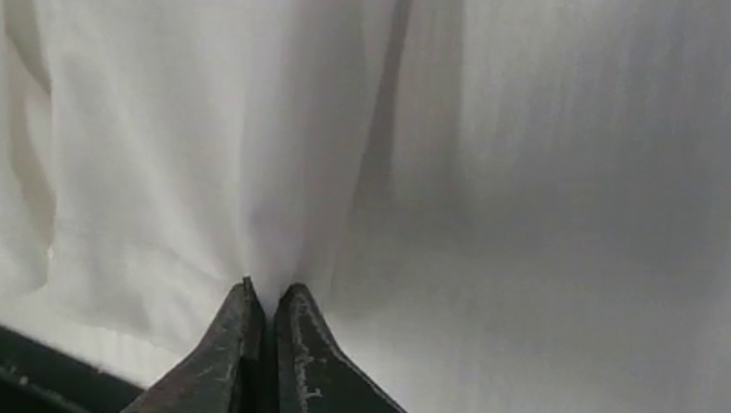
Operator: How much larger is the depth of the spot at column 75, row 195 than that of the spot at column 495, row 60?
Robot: 5.5 centimeters.
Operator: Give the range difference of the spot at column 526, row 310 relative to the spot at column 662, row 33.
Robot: 2.7 centimeters.
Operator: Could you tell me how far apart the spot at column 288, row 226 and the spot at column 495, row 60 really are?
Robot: 4.9 centimeters.
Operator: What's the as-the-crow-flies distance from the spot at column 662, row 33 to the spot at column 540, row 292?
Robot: 4.9 centimeters.
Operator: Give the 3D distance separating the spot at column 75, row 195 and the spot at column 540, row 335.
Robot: 11.2 centimeters.
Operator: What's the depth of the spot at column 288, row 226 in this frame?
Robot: 15.0 centimeters.
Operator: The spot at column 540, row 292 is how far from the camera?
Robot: 14.2 centimeters.
